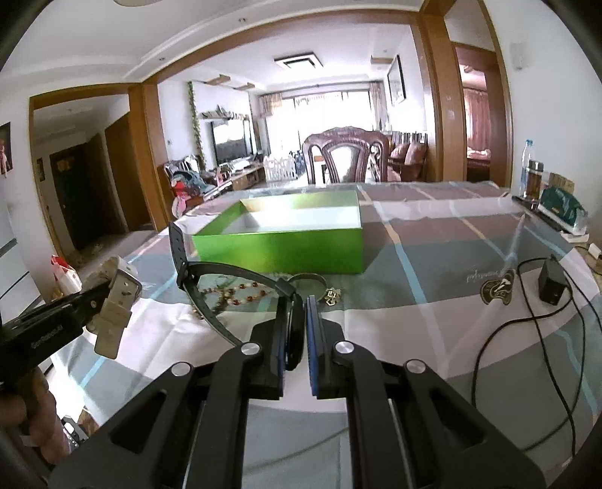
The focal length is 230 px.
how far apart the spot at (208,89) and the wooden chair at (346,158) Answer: 162.7 in
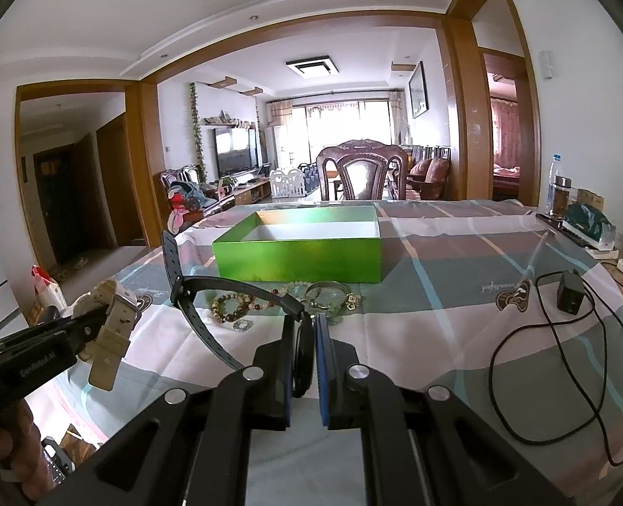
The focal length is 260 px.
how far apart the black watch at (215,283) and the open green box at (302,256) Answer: 10.5 in
